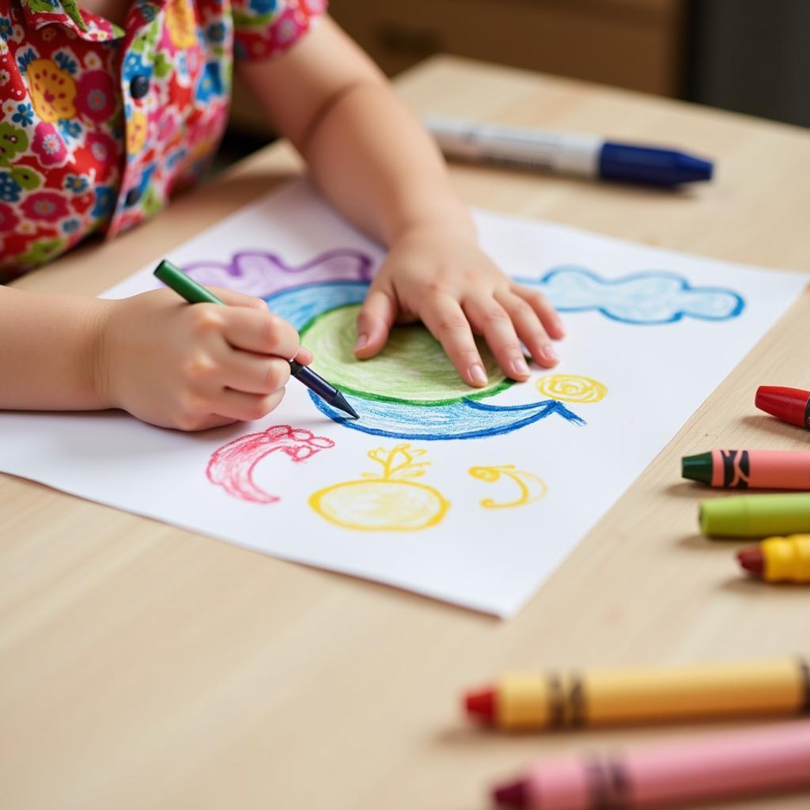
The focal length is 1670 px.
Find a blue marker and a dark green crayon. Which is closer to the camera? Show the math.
Blue marker: pixel (565, 153), depth ≈ 84.9 cm
Dark green crayon: pixel (210, 298), depth ≈ 65.4 cm
Comparison: 65.4 < 84.9
Closer: dark green crayon
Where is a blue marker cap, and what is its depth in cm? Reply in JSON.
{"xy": [650, 165], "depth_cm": 83.4}
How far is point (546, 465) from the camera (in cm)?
63.7
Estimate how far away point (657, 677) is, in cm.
53.6
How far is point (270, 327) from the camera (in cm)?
64.5
